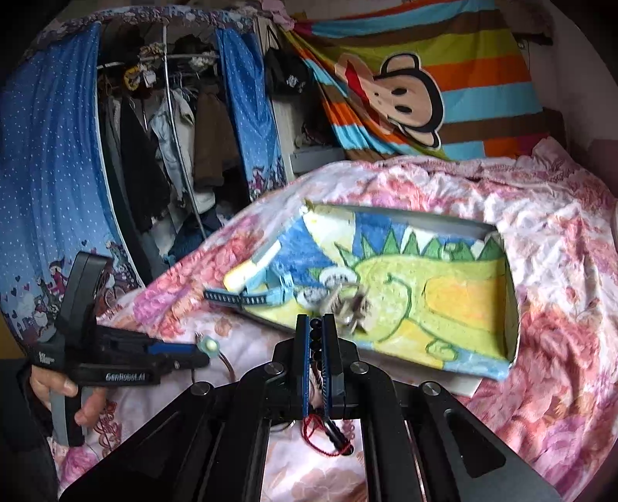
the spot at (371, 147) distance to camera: 115.3 centimetres
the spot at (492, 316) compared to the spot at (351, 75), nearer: the spot at (492, 316)
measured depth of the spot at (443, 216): 33.7 centimetres
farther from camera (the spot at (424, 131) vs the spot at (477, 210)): the spot at (424, 131)
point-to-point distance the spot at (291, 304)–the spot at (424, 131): 140.8 centimetres
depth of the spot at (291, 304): 30.6 centimetres
